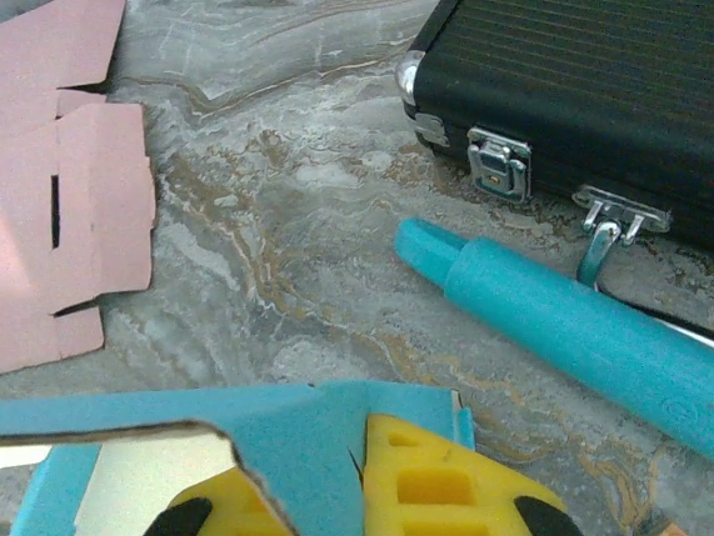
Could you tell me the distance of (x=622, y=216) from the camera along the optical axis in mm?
181

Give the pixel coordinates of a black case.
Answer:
(605, 73)

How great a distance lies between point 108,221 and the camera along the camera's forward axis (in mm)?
290

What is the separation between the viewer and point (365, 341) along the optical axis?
231mm

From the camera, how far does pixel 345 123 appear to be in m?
0.279

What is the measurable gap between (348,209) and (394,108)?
0.065m

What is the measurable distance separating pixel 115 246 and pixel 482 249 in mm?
213

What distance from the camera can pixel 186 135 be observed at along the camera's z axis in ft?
1.048

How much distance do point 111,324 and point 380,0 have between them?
0.258m

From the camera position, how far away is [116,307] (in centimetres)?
28.9

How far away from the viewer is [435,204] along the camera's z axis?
24.3 centimetres

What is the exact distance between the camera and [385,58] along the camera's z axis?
287mm

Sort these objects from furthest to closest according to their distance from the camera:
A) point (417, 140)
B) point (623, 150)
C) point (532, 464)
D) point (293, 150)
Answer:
1. point (293, 150)
2. point (417, 140)
3. point (532, 464)
4. point (623, 150)

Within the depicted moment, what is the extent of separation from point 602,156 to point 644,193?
0.021 metres

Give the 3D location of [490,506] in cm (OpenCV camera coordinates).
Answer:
(1.7, 3.0, 6.2)

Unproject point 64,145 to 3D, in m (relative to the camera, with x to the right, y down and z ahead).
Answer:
(-0.190, -0.080, 0.312)

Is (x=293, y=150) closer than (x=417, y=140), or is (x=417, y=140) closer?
(x=417, y=140)

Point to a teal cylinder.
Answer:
(580, 335)

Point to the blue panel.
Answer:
[293,441]

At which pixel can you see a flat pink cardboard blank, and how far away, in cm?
(43, 198), 30.9 cm

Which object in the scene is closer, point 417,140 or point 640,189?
point 640,189
